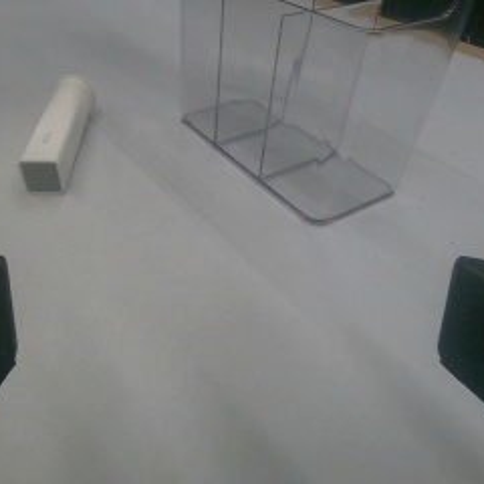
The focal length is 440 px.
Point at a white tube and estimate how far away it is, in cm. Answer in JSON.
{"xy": [49, 154], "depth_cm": 20.9}
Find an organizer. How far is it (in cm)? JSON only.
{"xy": [313, 75], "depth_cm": 17.0}
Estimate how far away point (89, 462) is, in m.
0.124
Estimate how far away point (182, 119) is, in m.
0.279
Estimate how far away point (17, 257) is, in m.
0.185
